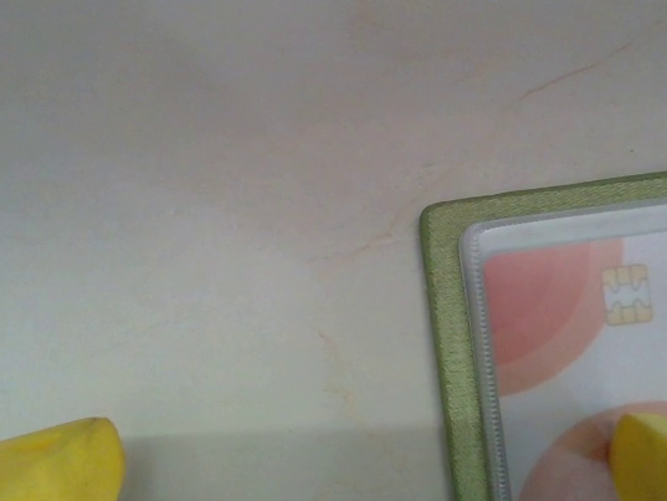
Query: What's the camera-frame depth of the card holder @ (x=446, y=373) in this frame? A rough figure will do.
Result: 0.10 m, roughly.
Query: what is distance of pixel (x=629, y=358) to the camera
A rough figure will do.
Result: I'd estimate 0.10 m.
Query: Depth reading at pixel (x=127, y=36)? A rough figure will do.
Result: 0.11 m, roughly.
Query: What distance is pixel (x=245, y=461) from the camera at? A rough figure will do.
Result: Depth: 0.11 m.
